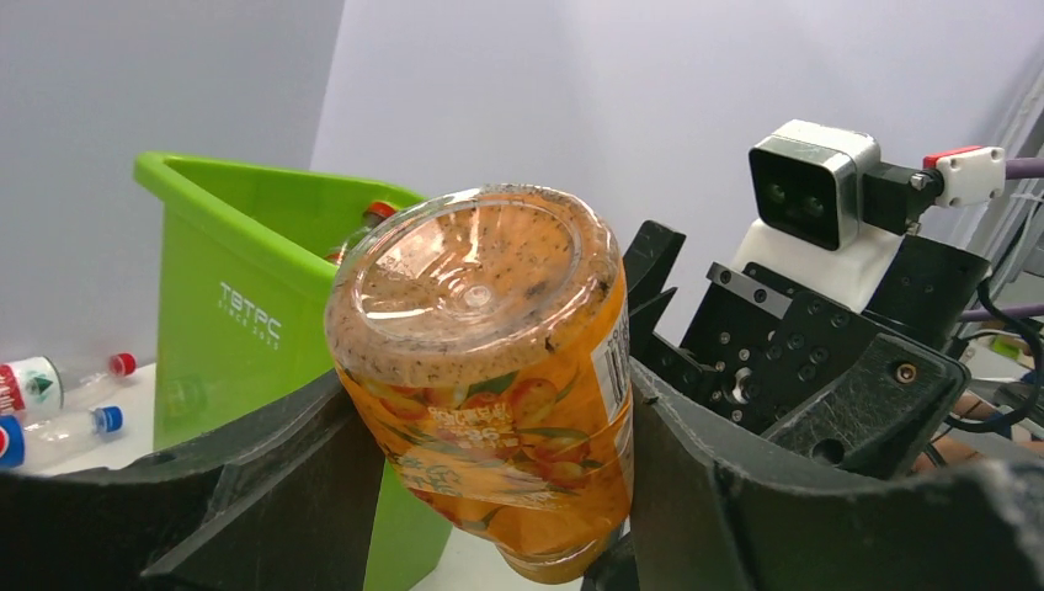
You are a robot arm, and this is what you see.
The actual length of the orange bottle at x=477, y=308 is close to 8.1 centimeters.
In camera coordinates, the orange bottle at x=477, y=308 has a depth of 9.5 centimeters.
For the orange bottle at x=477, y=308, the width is 5.3 centimeters.
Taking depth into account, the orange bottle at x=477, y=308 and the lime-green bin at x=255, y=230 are 29.5 centimeters apart.
